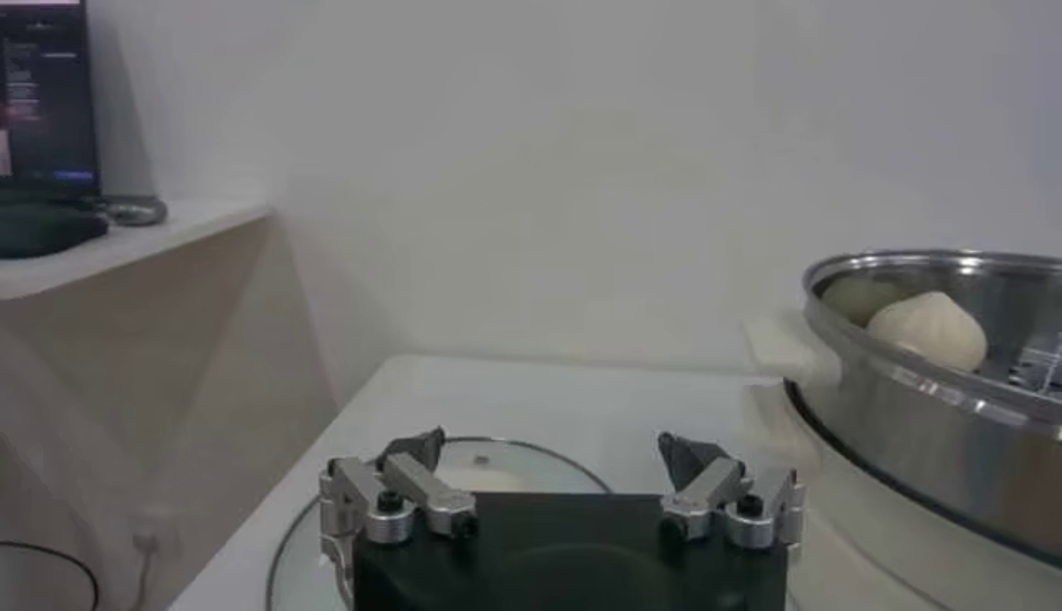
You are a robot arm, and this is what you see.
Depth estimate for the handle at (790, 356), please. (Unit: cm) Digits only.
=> 32.5
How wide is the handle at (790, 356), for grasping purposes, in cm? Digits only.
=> 4.5
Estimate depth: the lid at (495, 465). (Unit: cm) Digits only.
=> 52.4
